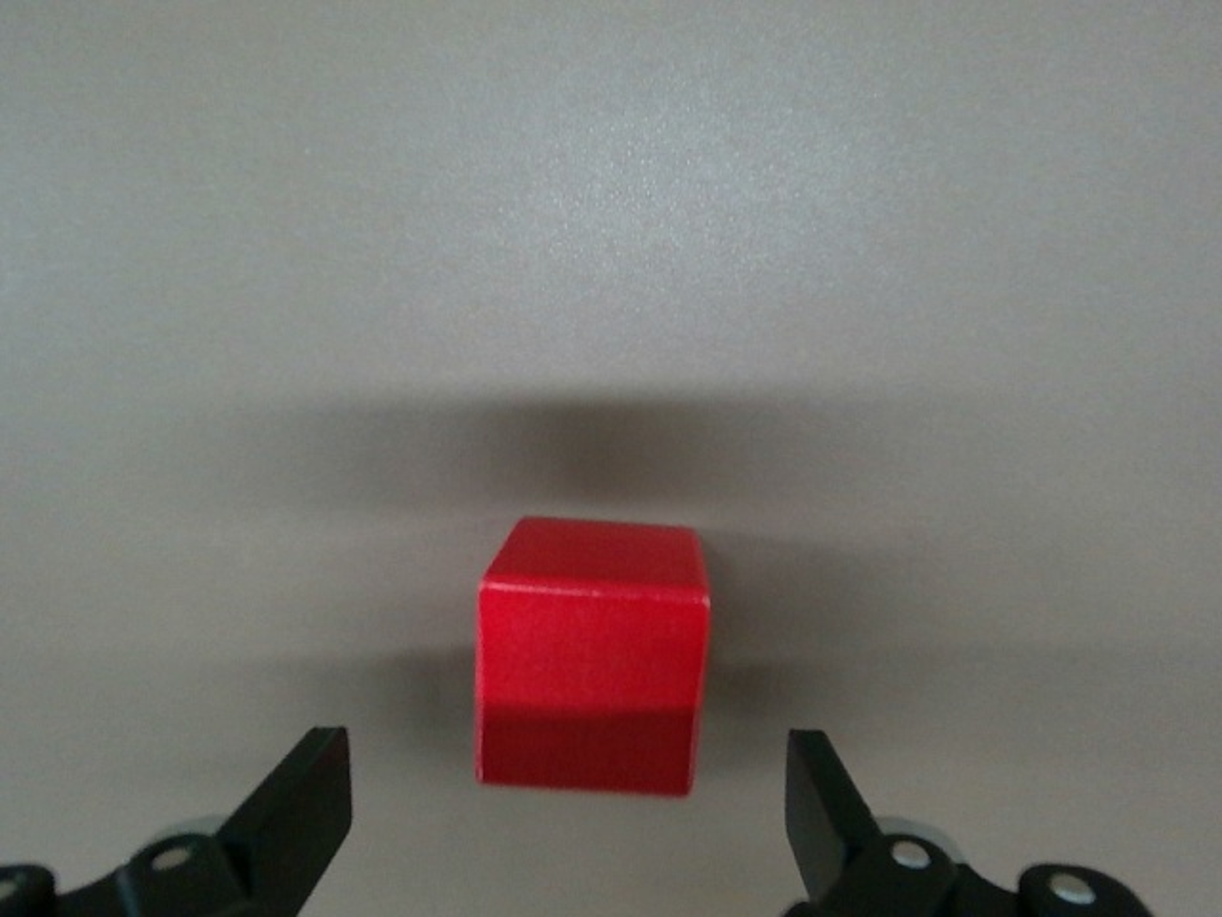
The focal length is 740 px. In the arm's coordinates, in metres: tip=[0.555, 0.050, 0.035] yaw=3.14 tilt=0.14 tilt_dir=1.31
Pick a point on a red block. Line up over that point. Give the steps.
Red block: pixel (592, 635)
Spot straight below the gripper: (570, 746)
Error right in the image ~ 0.006 m
Error up in the image ~ 0.029 m
Image right, in the arm's axes = (cos(yaw), sin(yaw)) = (cos(3.14), sin(3.14)) = (-1.000, 0.002)
Image up, in the arm's axes = (-sin(yaw), cos(yaw)) = (-0.002, -1.000)
Move = error right * image right + error up * image up = 0.006 * (-1.000, 0.002) + 0.029 * (-0.002, -1.000) = (-0.006, -0.029) m
New position = tip + move = (0.555, 0.050) + (-0.006, -0.029) = (0.549, 0.021) m
Distance to move = sqrt((-0.006)**2 + (-0.029)**2) = 0.030 m
Already lined up (within 0.02 m)? 0.030 >= 0.02, so no
